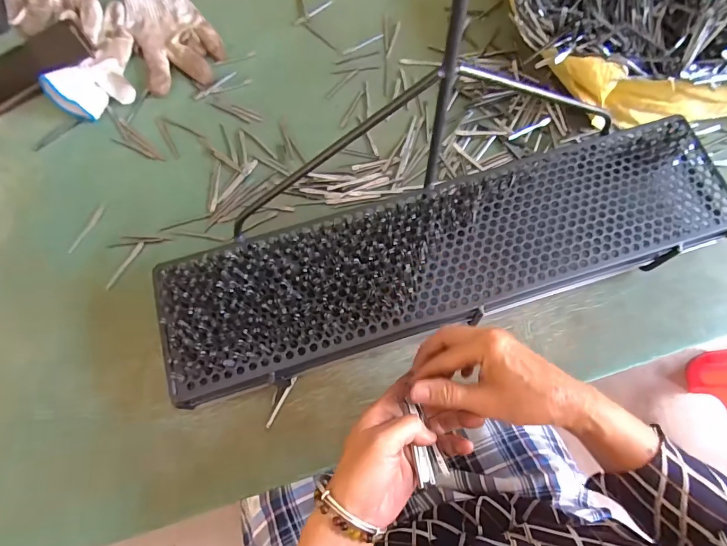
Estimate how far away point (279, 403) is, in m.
0.441
